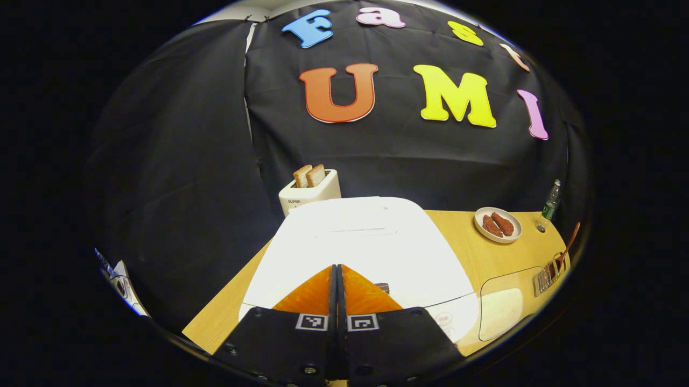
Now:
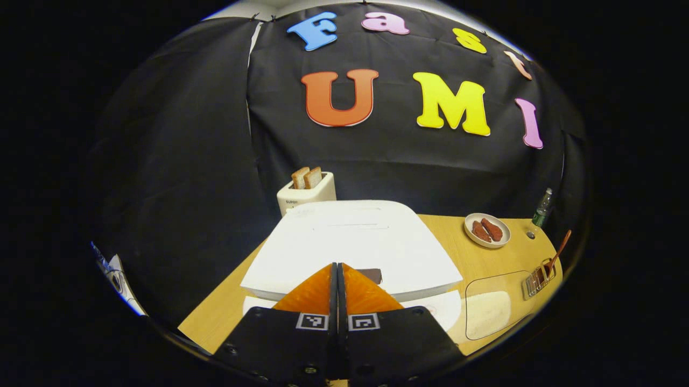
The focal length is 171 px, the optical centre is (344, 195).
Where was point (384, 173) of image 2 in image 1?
[390, 169]
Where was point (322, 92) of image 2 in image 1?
[322, 88]
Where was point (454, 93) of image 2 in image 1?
[457, 85]
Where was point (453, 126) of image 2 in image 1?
[458, 118]
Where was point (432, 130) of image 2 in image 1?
[437, 123]
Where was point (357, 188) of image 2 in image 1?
[362, 185]
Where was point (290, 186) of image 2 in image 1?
[293, 185]
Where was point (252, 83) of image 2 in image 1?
[250, 83]
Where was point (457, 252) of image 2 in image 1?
[468, 249]
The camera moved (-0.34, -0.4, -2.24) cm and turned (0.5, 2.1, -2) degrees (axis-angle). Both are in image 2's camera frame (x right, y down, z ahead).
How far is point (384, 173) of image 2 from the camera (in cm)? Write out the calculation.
Same point in image 1: (390, 169)
Lens distortion: small
Without the rotation = (390, 169) rotated by (-0.5, -2.1, 2) degrees = (384, 172)
Shift in y = 172 - 173 = -1 px, too small to triangulate
Depth by eye ≈ 68.3 cm
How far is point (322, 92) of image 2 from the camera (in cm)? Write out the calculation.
Same point in image 1: (322, 88)
Lens distortion: too large to triangulate
Depth by eye ≈ 57.6 cm
